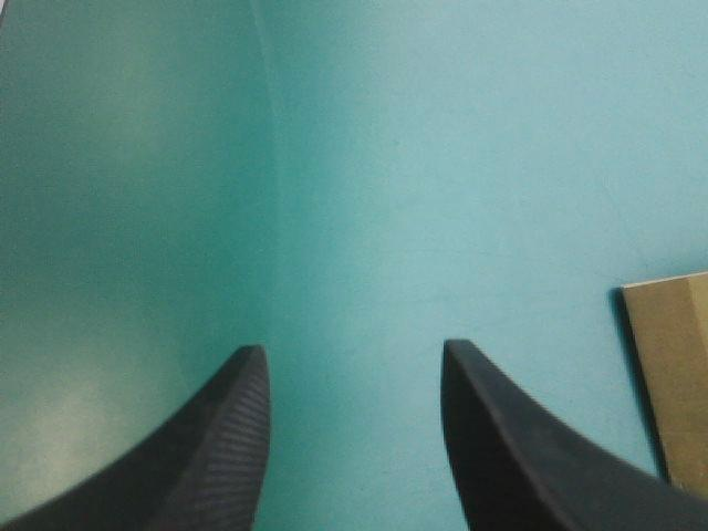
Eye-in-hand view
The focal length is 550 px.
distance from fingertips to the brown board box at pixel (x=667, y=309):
27.1 cm.
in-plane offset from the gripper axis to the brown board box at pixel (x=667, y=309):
Right 18.4 cm and down 8.0 cm.
